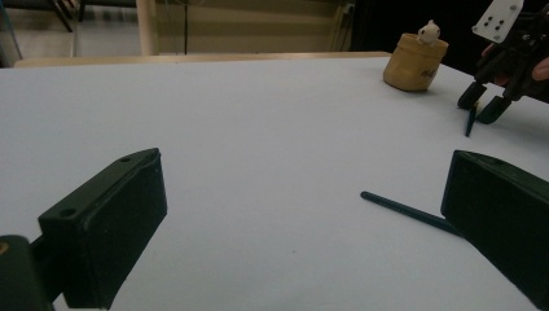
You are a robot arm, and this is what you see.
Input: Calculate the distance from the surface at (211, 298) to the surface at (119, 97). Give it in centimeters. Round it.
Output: 25 centimeters
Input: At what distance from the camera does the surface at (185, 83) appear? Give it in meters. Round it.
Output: 0.35 meters
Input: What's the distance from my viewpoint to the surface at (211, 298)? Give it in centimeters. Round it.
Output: 14 centimeters
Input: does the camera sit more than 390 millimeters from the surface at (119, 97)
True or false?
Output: false
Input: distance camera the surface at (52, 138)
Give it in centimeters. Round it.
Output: 23 centimeters
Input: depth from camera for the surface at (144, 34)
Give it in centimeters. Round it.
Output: 156 centimeters
